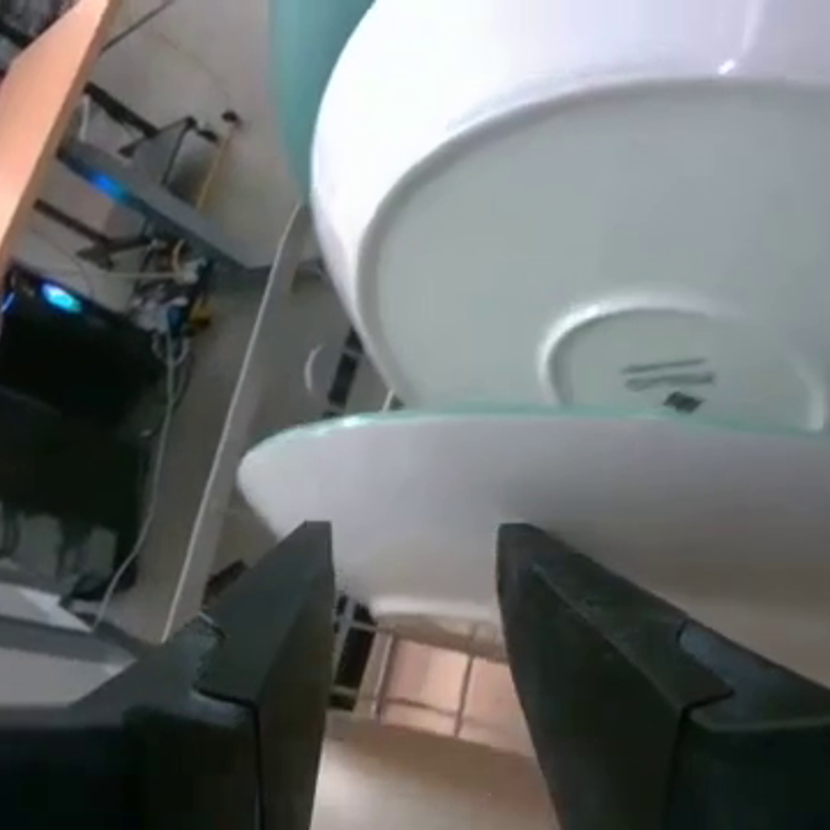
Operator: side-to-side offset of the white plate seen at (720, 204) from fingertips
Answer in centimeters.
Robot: right by 5.6 centimeters
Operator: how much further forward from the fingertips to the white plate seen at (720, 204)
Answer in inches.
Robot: 1.6 inches
